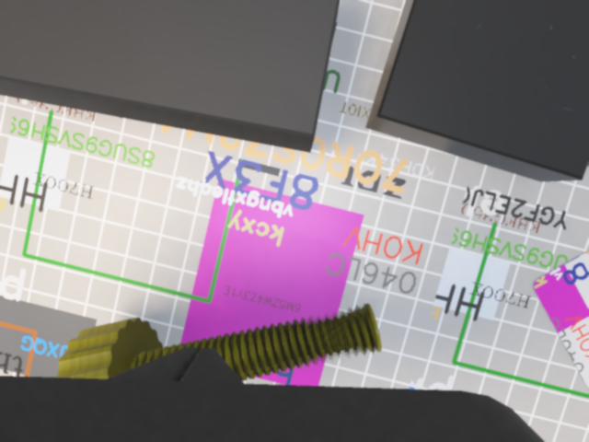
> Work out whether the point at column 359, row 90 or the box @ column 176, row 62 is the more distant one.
the point at column 359, row 90
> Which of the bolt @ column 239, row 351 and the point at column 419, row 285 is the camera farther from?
the point at column 419, row 285
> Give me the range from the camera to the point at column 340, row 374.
13.6 cm
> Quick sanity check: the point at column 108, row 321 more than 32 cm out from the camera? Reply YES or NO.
NO
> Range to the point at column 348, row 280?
13.4 cm
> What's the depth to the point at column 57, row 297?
13.6 cm
